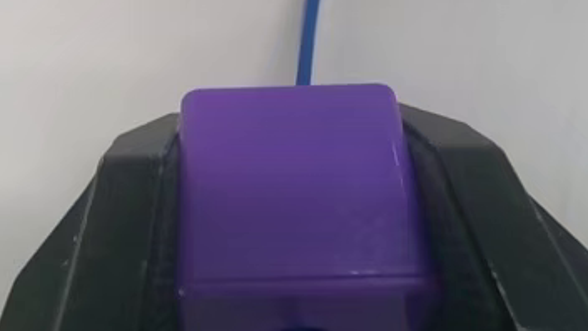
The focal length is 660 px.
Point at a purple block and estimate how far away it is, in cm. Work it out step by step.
Pixel: (306, 229)
Edges: (304, 88), (308, 327)
Size in pixels = sqrt((308 - 304)^2 + (327 - 88)^2) = 239 px
Actual size ≈ 2.9 cm
Distance = focal length * actual size / size in pixels = 660 * 2.9 / 239 = 8.0 cm
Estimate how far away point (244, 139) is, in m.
0.08
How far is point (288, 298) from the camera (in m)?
0.07
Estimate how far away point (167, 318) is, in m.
0.07
